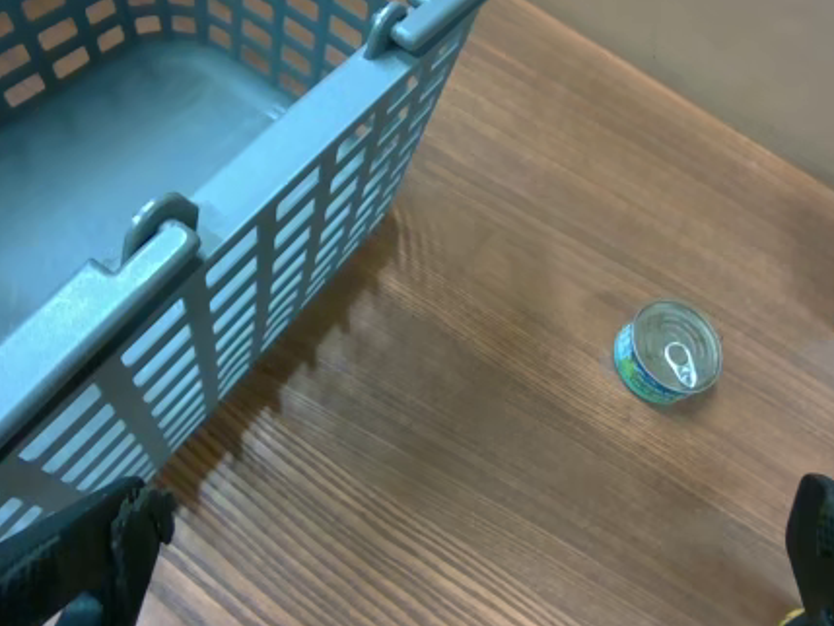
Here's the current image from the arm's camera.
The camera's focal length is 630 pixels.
1. How wide is the can at (x=665, y=347), for grasping purposes?
(A) 5.2 inches (B) 3.3 inches
B
2. How far into the scene is the can at (x=665, y=347), counting from the camera?
(A) 18.6 inches (B) 8.5 inches
A
